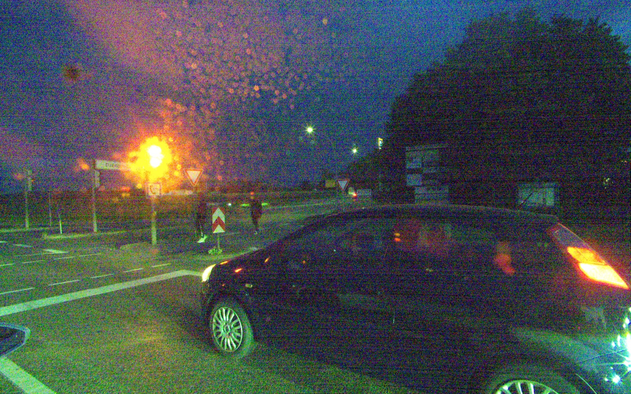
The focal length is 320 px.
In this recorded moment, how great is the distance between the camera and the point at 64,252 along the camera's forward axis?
10471 mm

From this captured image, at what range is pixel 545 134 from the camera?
805 inches

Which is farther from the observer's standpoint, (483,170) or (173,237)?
(483,170)

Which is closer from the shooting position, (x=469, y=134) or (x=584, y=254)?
(x=584, y=254)

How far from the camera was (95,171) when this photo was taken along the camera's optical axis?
17127 mm

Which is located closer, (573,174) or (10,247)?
(10,247)

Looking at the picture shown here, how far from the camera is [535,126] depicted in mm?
19282

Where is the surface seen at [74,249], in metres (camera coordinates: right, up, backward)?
(-8.36, -1.55, -11.17)

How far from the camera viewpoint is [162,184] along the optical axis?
40.0 feet

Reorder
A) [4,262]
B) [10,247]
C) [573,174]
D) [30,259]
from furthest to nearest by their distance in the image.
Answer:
[573,174] → [10,247] → [30,259] → [4,262]

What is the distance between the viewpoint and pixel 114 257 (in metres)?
9.34

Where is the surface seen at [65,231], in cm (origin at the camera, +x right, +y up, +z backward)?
(-1411, -155, -1821)

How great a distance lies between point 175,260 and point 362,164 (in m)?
47.6

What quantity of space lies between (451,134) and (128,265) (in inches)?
914

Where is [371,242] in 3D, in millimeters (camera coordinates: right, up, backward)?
(488, -330, -2814)

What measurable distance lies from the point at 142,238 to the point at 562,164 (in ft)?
70.6

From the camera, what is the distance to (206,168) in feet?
45.8

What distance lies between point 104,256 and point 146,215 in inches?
994

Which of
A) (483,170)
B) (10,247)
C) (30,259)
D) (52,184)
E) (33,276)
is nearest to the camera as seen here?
(33,276)

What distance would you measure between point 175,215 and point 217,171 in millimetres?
23011

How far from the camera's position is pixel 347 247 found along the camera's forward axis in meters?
3.99

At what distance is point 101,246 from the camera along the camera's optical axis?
40.1 ft

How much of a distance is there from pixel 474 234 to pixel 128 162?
2040cm
